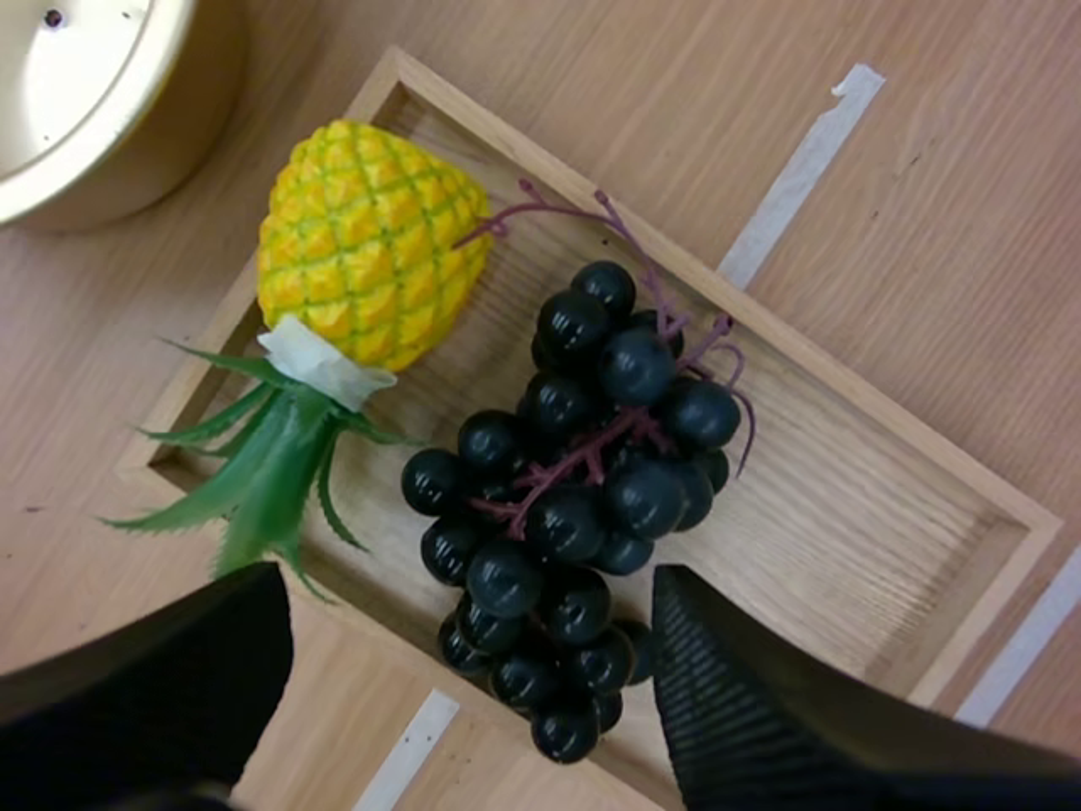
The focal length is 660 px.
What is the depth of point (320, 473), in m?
0.194
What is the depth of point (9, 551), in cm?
23.2
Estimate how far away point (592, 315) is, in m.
0.180
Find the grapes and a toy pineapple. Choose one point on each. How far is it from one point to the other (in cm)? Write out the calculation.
Grapes: pixel (575, 509), depth ≈ 17.2 cm
Toy pineapple: pixel (363, 245), depth ≈ 16.0 cm
Gap across the image ≈ 8.4 cm
Depth gap = 17.2 - 16.0 = 1.2 cm
Distance = √(gap across the image² + depth gap²) = √(8.4² + 1.2²) = 8.5 cm
